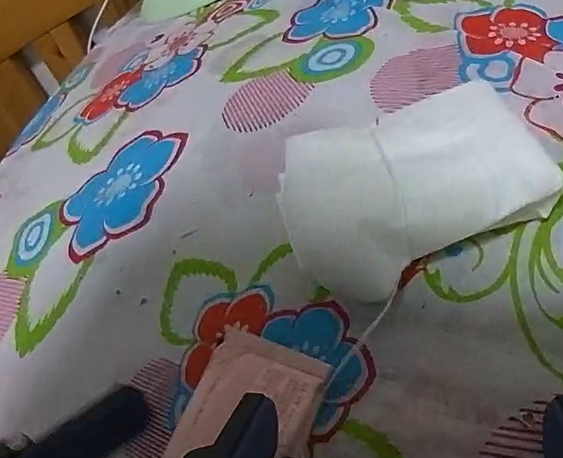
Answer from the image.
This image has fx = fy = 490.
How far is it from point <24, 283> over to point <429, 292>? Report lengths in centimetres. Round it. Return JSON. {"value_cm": 22}
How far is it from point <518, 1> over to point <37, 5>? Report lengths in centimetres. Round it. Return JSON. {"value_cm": 68}
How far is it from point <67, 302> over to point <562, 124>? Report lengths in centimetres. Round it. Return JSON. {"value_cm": 23}
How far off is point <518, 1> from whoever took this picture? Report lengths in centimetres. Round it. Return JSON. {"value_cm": 25}
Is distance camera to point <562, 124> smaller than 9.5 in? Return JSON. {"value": true}
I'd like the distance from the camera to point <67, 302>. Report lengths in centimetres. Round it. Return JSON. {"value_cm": 22}
